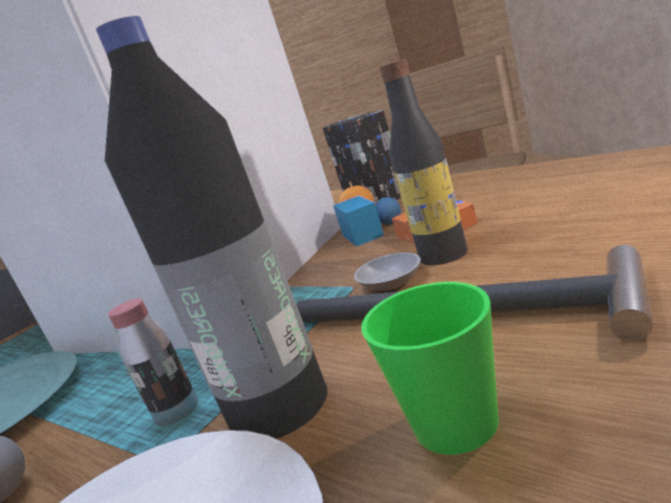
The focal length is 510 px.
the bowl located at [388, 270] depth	0.62 m
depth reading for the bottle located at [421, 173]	0.56 m
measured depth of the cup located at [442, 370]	0.29 m
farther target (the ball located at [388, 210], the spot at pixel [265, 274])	the ball located at [388, 210]
